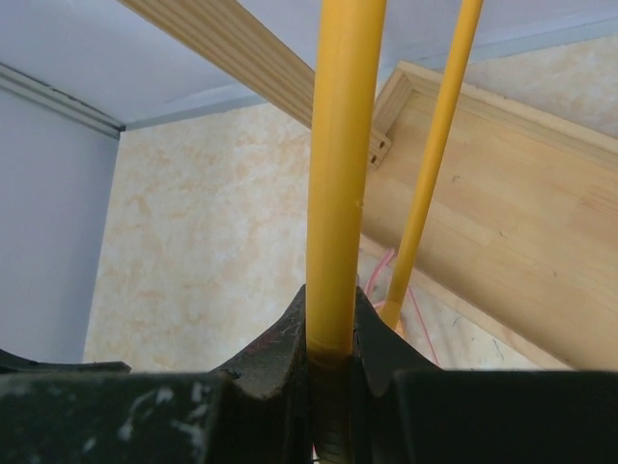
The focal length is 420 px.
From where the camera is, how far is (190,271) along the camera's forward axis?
28.27 inches

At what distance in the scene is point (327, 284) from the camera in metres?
0.080

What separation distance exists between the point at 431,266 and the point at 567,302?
0.155 metres

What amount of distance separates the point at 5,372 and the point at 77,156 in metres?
0.596

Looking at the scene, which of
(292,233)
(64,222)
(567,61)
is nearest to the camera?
(567,61)

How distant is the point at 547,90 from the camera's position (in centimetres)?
48.5

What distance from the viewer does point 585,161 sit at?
44.2 centimetres

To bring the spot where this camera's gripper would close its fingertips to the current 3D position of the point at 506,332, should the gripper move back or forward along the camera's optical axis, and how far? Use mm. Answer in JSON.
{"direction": "forward", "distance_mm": 261}

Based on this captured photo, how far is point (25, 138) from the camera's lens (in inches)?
31.08

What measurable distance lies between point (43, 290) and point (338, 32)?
899 millimetres

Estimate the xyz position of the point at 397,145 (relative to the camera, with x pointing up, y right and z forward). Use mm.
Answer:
(118, 121, 565)

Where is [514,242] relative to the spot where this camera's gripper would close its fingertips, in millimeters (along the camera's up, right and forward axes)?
(10, 229, 317)

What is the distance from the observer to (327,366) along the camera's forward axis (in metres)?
0.090

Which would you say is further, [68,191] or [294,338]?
[68,191]

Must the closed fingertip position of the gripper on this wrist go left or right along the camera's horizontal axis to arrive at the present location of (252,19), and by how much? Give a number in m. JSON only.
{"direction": "left", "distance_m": 0.052}

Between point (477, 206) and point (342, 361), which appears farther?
point (477, 206)

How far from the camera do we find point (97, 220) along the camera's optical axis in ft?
2.936

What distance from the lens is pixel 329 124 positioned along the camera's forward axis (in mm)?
69

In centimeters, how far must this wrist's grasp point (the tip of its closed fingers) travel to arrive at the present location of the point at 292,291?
46.8

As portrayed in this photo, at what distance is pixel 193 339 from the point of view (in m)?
0.686

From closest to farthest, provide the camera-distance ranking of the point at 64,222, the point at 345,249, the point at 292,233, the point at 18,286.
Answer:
the point at 345,249 < the point at 292,233 < the point at 18,286 < the point at 64,222

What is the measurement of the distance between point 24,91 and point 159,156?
0.800ft

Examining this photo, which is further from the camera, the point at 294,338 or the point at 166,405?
the point at 294,338

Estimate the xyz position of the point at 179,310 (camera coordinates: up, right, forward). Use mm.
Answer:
(-131, -214, 713)

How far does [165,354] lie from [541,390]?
748mm

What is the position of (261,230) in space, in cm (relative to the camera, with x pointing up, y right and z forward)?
(0.2, -7.3, 66.1)

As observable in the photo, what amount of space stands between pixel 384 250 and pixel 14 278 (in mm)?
663
